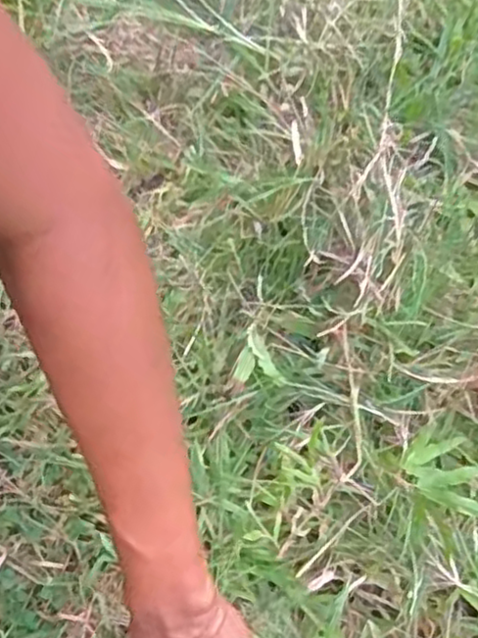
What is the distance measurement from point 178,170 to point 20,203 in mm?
378

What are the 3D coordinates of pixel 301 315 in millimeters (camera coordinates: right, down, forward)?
(44, 2, 513)

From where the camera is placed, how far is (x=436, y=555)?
1.471 ft

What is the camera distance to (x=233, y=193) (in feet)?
1.820

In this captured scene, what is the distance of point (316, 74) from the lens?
0.550 m

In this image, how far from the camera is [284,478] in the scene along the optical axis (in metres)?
0.477

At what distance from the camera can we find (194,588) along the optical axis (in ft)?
1.184

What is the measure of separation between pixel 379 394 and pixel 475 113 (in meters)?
0.281

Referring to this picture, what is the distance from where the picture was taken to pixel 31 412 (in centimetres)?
55.1

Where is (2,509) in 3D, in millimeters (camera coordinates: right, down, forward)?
(-182, 147, 512)

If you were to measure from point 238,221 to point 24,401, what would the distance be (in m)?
0.222

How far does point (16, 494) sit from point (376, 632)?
29.3cm

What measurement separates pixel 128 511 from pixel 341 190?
0.929ft

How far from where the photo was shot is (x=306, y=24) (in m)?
0.577

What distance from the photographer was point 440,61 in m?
0.668

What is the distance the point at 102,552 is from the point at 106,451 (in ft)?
0.733

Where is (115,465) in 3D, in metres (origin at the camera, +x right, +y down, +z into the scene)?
(-0.058, 0.070, 0.318)

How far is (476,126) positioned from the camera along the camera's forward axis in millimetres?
638
